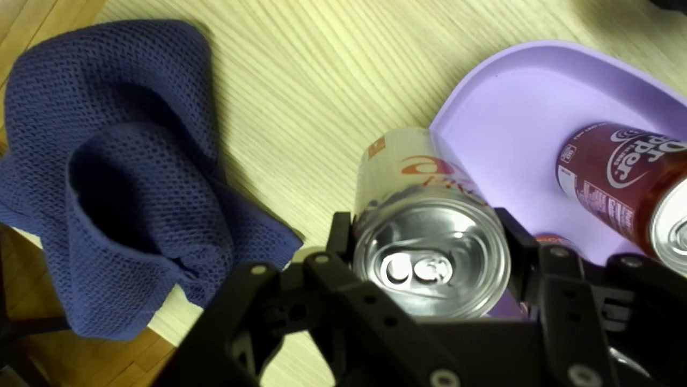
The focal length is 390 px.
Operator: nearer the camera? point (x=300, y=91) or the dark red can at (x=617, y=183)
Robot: That's the dark red can at (x=617, y=183).
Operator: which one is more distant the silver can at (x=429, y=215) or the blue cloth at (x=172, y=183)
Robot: The more distant is the blue cloth.
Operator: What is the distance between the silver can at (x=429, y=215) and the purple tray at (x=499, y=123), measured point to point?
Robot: I'd say 16.3 centimeters.
